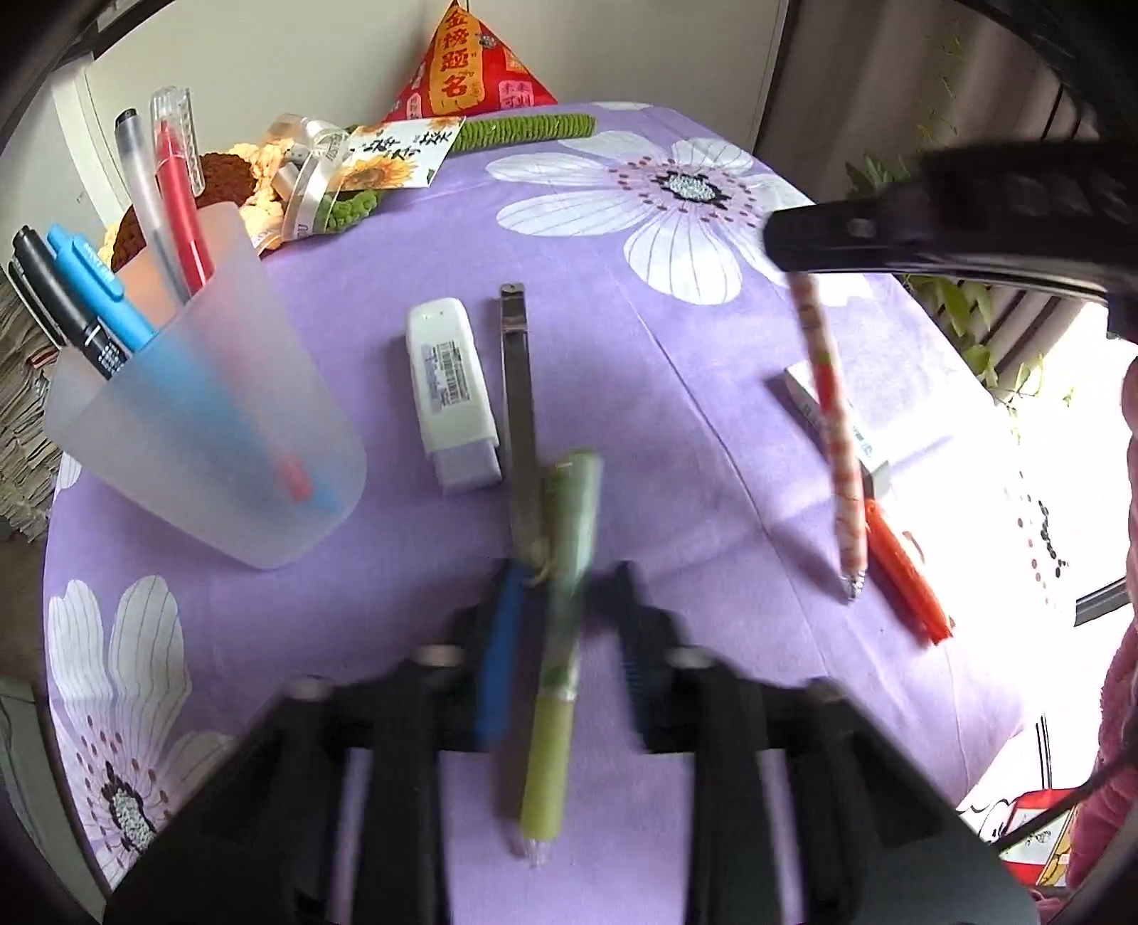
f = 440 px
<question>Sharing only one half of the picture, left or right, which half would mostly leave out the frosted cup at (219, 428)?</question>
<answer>right</answer>
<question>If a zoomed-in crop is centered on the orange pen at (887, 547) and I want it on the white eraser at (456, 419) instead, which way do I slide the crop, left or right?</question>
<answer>left</answer>
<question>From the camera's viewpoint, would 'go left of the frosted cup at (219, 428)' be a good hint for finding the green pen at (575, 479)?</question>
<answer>no</answer>
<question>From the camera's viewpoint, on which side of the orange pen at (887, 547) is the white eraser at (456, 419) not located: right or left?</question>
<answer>right</answer>
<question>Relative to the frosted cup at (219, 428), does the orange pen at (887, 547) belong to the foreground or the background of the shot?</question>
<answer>the background</answer>
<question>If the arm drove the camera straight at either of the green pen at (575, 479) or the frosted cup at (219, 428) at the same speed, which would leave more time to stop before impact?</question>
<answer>the green pen</answer>
